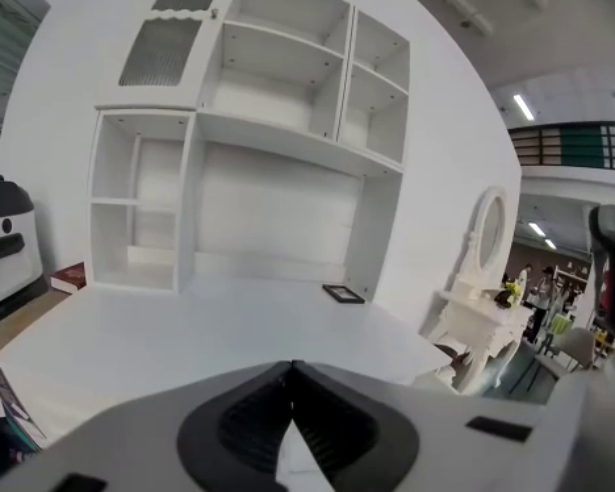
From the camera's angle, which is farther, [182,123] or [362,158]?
[362,158]

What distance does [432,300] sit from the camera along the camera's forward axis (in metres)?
1.25

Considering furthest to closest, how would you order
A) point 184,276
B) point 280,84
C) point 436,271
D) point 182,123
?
point 436,271
point 280,84
point 184,276
point 182,123

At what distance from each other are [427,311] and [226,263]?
4.396 feet

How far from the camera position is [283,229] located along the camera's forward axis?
0.84 m

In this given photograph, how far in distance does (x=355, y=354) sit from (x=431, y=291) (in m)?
1.11

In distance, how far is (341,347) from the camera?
41.4 centimetres

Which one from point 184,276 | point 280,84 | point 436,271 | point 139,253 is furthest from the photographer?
point 436,271

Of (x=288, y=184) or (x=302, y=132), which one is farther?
(x=288, y=184)

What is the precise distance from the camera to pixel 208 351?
11.96 inches

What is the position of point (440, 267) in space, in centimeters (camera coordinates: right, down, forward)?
(89.1, 12.7, 120.7)

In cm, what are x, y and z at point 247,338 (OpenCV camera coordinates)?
(-12.4, 19.4, 37.6)

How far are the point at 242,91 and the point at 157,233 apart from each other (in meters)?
0.66

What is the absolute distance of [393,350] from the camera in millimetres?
436

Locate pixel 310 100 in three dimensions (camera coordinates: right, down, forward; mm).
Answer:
(25, -608, 747)

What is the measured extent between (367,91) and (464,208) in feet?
3.36

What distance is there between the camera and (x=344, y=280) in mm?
949

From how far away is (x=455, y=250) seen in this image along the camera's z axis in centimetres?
123.1

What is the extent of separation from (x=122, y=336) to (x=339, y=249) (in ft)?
2.86

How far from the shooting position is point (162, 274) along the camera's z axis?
0.56 meters

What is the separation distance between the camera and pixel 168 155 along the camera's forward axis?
65.1cm

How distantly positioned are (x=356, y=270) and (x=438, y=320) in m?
1.02
